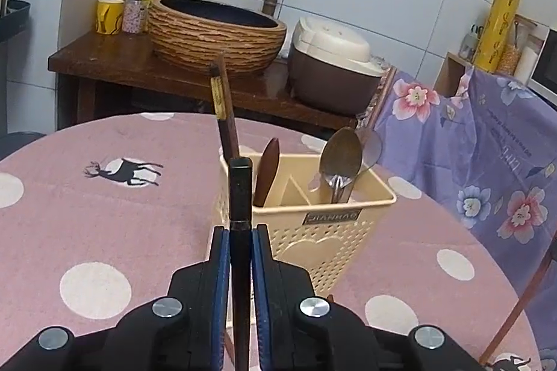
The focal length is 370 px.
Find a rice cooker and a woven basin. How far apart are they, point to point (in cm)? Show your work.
Rice cooker: pixel (335, 74), depth ≈ 81.3 cm
Woven basin: pixel (191, 30), depth ≈ 82.9 cm
Gap in the image plane ≈ 34.6 cm
Depth gap = 82.9 - 81.3 = 1.6 cm
Distance = sqrt(gap in the image plane^2 + depth gap^2) = sqrt(34.6^2 + 1.6^2) = 34.6 cm
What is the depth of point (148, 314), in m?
0.07
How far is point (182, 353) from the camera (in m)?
0.07
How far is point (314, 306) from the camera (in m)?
0.07
